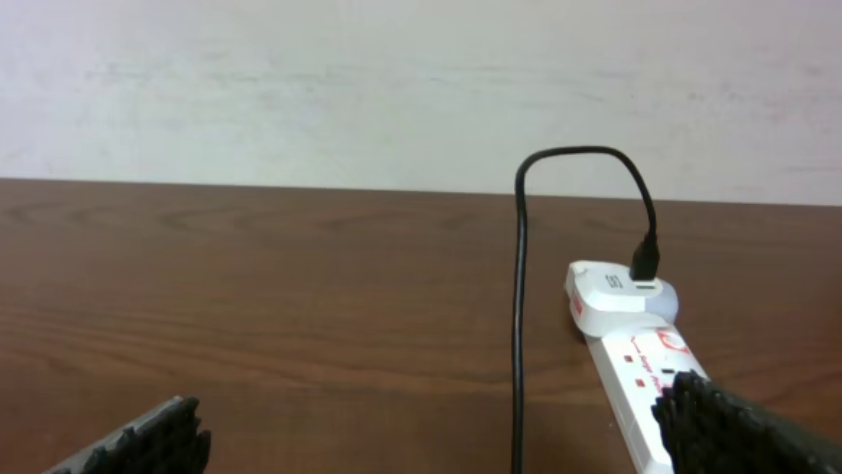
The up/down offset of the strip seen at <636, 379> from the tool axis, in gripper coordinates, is 123 millimetres down.
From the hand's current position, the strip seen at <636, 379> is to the right.
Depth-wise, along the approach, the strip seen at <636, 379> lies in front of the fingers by 169 millimetres.
